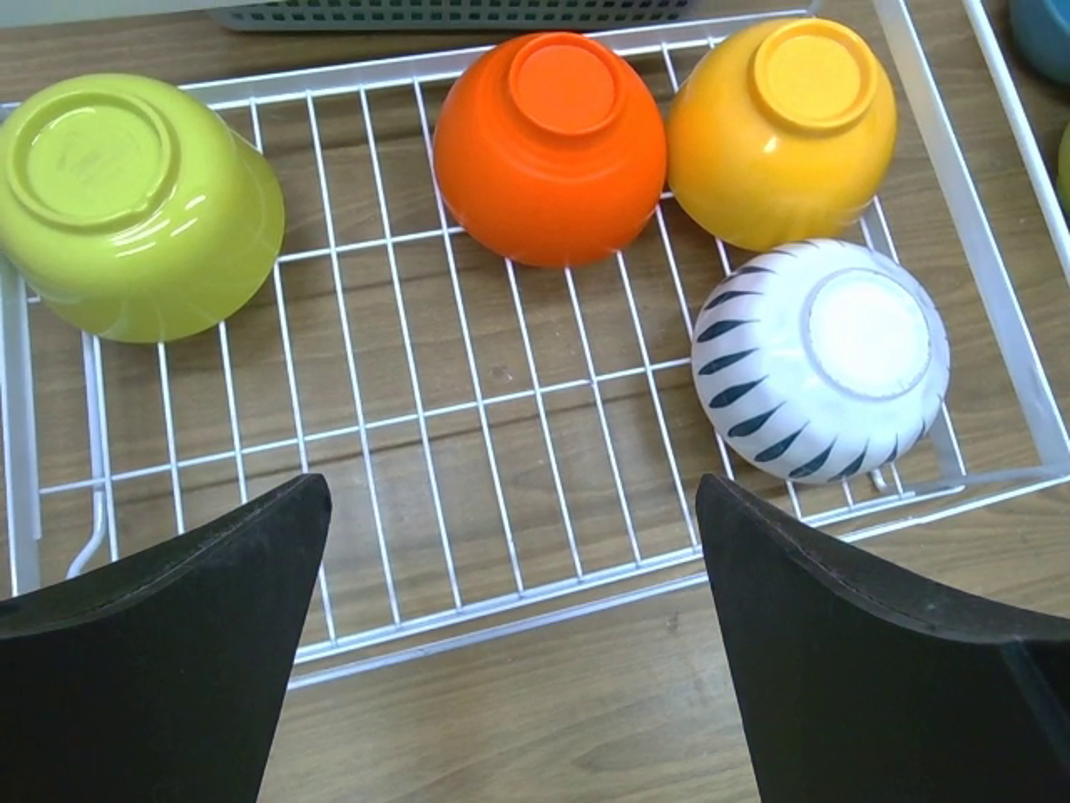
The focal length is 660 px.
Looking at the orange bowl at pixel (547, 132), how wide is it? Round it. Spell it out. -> four inches
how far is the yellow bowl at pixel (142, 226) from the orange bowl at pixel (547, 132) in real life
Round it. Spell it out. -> six inches
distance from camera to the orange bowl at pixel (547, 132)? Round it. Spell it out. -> ten inches
